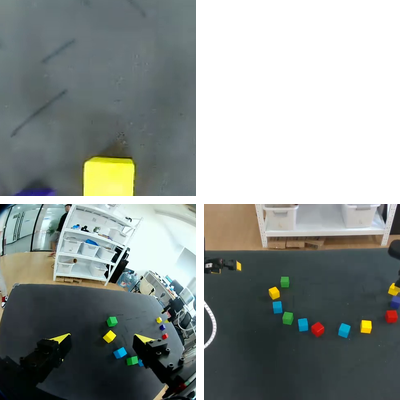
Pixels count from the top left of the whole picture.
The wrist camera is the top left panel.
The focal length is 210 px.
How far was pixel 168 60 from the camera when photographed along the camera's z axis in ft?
0.522

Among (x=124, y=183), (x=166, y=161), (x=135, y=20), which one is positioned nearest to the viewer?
(x=124, y=183)

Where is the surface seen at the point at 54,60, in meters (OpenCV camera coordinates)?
(-0.037, -0.032, 0.171)

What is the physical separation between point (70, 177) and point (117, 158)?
0.040m

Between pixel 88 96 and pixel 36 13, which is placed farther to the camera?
pixel 36 13

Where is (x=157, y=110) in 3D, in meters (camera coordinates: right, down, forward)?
(0.044, 0.009, 0.153)

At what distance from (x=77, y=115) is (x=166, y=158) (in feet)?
0.245

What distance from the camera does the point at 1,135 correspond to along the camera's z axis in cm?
16.5

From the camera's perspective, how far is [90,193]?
11.8 centimetres

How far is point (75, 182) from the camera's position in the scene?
0.491 feet

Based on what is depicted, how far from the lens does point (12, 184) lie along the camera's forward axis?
0.156m

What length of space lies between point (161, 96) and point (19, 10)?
159mm

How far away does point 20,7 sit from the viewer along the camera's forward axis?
0.619 ft

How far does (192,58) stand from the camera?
157mm

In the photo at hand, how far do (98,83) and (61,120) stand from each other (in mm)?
40

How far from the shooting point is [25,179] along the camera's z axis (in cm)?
15.5
